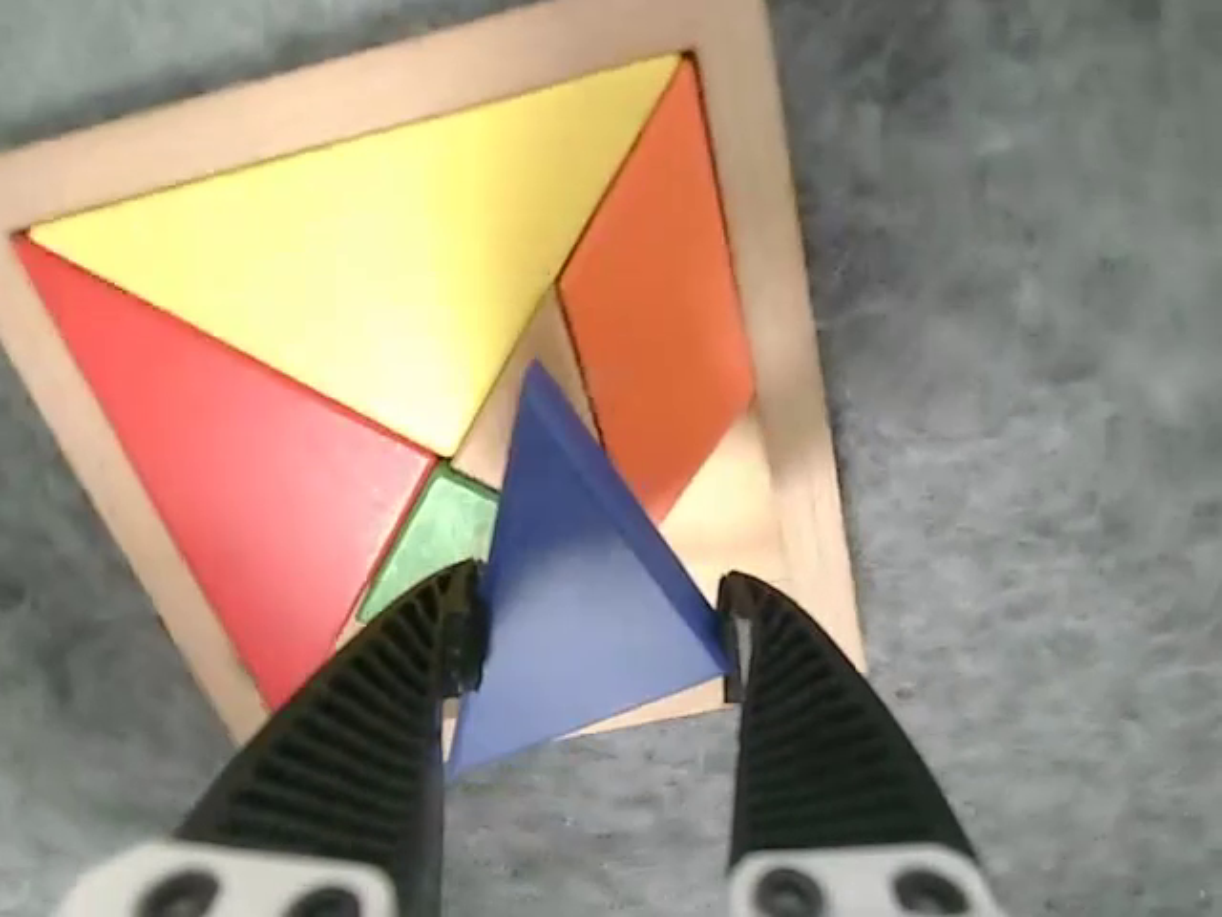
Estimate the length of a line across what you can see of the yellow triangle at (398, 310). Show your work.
Physical size: about 4.9 cm
Edges: (353, 140), (436, 452)
Size in pixels = sqrt((436 - 353)^2 + (452 - 140)^2) = 323 px
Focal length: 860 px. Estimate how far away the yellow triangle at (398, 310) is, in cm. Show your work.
Distance from the camera = focal length * physical size / size in pixels = 860 * 4.9 / 323 = 13.0 cm
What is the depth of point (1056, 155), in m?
0.129
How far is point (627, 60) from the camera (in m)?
0.118
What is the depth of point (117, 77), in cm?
13.0
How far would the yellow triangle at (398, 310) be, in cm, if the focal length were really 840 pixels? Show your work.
Distance from the camera = focal length * physical size / size in pixels = 840 * 4.9 / 323 = 12.7 cm
